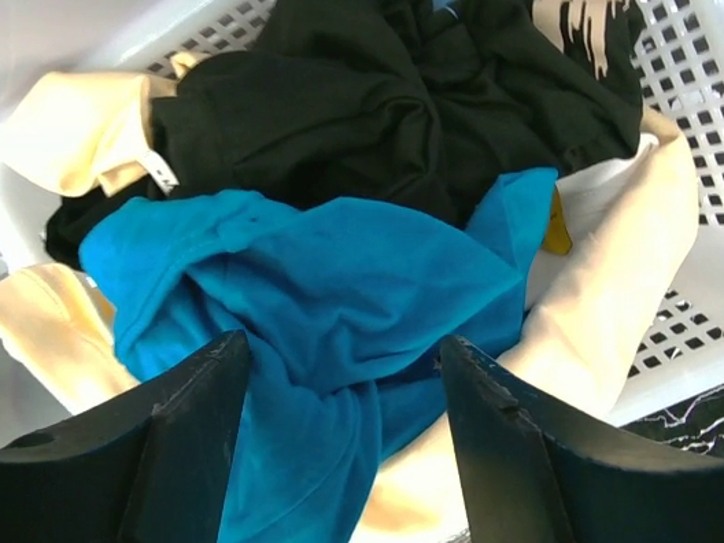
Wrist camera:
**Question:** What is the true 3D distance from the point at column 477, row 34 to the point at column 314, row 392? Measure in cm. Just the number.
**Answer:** 16.1

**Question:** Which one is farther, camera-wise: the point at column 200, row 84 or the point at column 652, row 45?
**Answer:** point at column 652, row 45

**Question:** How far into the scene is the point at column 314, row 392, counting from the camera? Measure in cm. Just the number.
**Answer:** 16.1

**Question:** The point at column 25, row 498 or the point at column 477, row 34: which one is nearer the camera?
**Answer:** point at column 25, row 498

